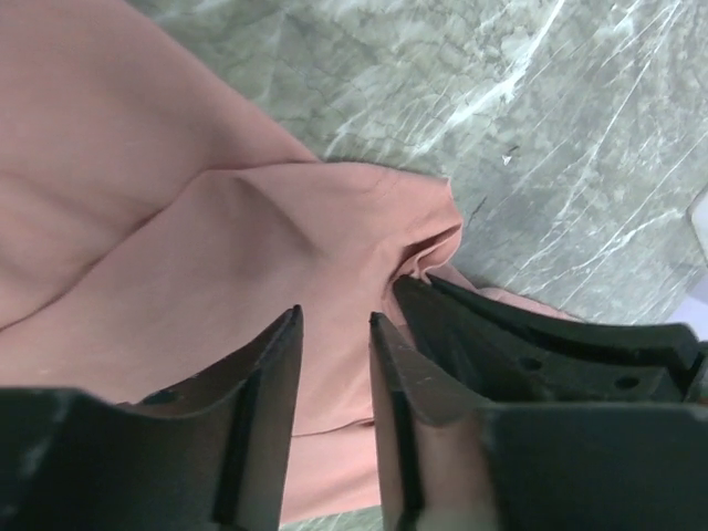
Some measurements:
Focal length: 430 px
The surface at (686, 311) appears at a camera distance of 26 inches.
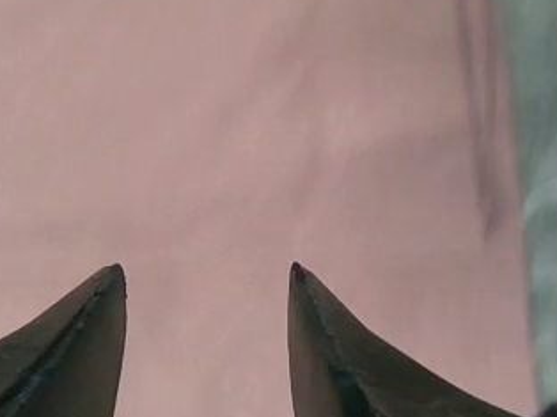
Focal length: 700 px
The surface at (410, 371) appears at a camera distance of 4 inches.
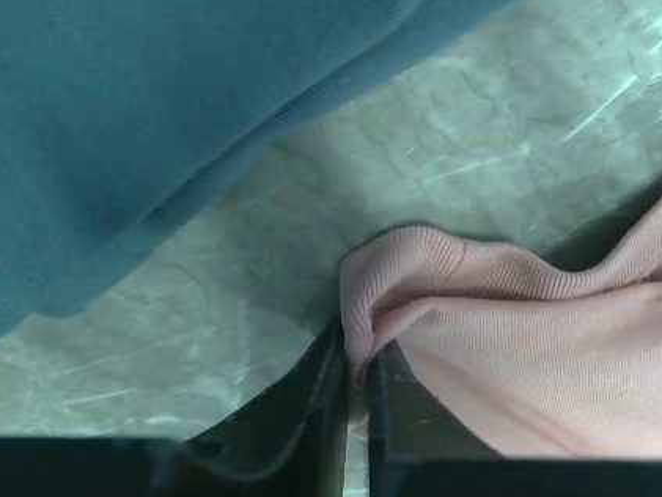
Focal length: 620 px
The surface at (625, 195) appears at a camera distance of 6 inches.
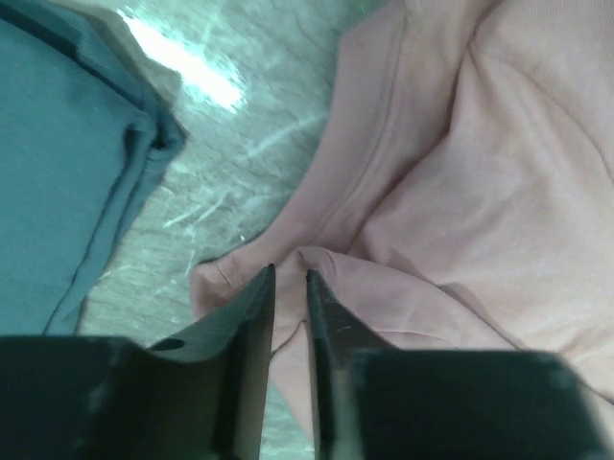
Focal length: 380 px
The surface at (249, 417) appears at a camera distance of 3 inches.
